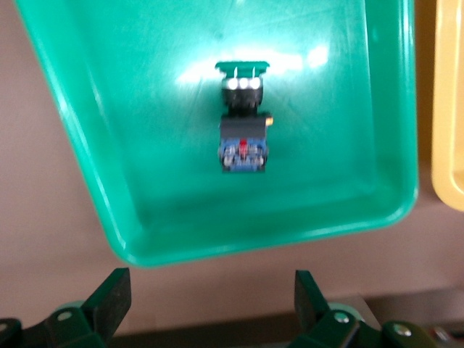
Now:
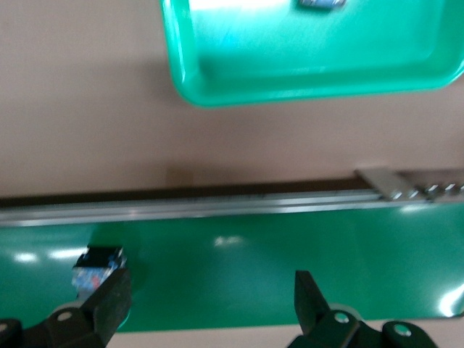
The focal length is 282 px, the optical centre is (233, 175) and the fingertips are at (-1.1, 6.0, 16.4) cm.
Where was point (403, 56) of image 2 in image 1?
[346, 192]
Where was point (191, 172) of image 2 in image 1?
[153, 317]
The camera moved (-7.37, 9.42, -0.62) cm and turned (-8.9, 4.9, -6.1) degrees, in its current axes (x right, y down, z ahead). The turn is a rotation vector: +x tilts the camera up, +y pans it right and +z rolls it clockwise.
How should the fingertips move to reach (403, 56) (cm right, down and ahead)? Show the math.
Match in image 1: (346, 192)
Lens distortion: small
Without the rotation = (346, 192) rotated by (8.9, -4.9, 6.1) degrees = (319, 159)
Disparity in y = 159 - 56 = 103 px
Pixels from centre = 159 - 175 = -16 px
Depth = (focal length * move down - pixels from centre * move ahead) / disparity = (282 * 9.42 - (-16) * (-0.62)) / 103 = (2656.44 - 9.92) / 103 = 2646.52 / 103 = 25.7 cm
Right of the camera ~ 15.7 cm
Down from the camera ~ -11.0 cm
From the fingertips = (right, down, depth) - fingertips = (15.7, -11.0, 25.7) - (-1.1, 6.0, 16.4) = (16.8, -17.0, 9.3) cm
Between the fingers? no
